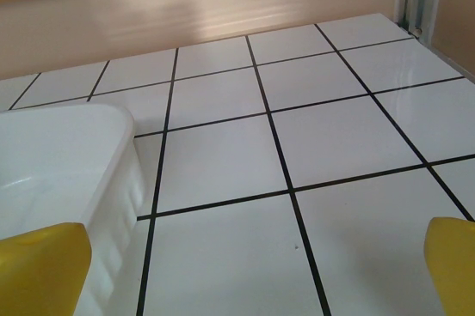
Along where the gripper points, the separation between its tips and the white tub at (x=52, y=165) is 163 mm.
For the fingers to line up with the white tub at (x=52, y=165), the hand should shift 165 mm to the left.
